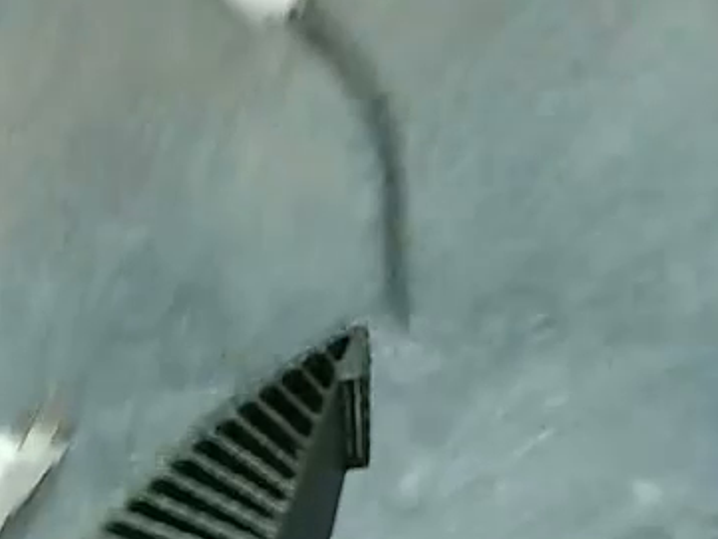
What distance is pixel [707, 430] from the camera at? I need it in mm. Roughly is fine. 219
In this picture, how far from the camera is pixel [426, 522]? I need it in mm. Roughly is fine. 241
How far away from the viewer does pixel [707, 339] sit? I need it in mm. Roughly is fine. 224
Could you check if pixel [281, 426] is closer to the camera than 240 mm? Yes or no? Yes.
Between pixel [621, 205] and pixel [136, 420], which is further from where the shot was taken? pixel [136, 420]
